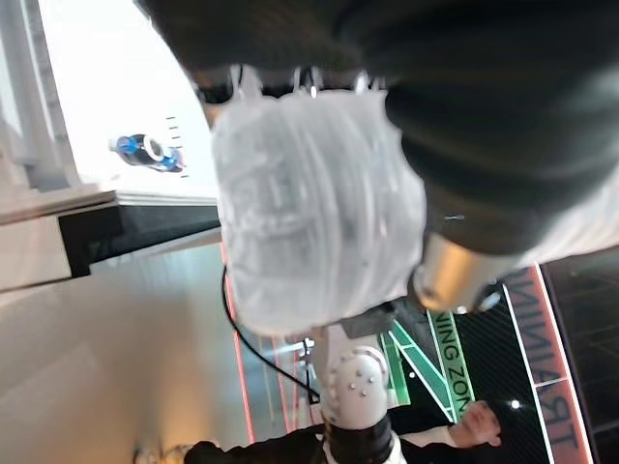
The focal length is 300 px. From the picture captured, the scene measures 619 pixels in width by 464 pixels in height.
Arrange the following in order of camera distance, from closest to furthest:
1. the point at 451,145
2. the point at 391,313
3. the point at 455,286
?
the point at 451,145 < the point at 455,286 < the point at 391,313

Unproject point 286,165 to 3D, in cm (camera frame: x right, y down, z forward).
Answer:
(-1.0, -3.0, 10.7)

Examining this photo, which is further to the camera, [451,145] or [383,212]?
[383,212]

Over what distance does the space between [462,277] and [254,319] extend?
79 millimetres

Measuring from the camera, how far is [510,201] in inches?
2.54

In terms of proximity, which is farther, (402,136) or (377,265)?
(377,265)

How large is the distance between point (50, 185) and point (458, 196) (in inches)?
14.03

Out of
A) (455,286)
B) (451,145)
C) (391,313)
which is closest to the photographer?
(451,145)

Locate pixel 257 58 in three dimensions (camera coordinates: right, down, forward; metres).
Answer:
(-0.014, -0.045, 0.072)

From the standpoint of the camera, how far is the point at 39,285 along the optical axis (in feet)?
0.726

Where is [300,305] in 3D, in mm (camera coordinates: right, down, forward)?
(-7, 23, 123)

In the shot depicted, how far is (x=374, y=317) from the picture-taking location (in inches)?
9.05

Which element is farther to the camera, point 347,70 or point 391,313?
point 391,313

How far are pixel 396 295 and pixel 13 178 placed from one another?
1.204 feet

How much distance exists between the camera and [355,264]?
0.389 feet

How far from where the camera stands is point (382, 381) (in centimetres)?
25.7

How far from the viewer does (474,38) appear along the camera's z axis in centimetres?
4.7

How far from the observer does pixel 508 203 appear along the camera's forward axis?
65mm

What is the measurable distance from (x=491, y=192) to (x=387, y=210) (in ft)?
0.165

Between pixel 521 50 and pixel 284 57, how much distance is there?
0.048 metres

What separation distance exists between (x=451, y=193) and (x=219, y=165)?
7.8cm

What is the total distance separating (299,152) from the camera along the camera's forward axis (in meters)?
0.108

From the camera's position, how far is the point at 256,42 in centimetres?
6.8
